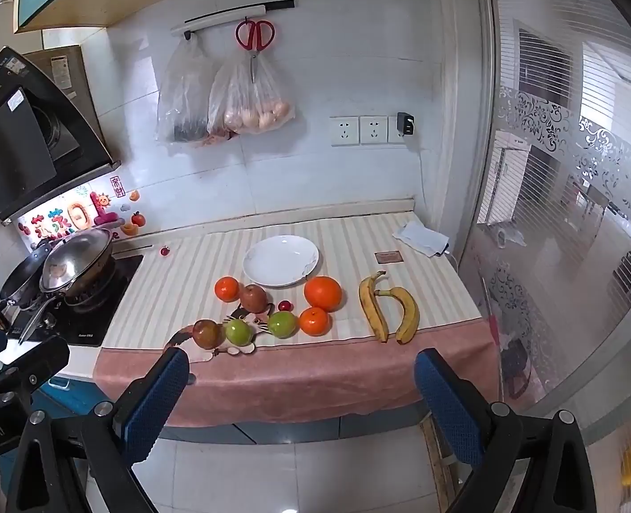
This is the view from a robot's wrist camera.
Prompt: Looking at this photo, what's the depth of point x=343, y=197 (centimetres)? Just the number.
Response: 91.0

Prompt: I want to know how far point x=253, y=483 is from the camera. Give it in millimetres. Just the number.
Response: 857

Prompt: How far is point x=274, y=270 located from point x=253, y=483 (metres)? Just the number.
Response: 0.947

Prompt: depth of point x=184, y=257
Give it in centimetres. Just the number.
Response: 83.4

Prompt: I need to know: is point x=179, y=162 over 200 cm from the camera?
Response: No.

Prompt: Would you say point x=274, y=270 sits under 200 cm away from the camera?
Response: Yes.

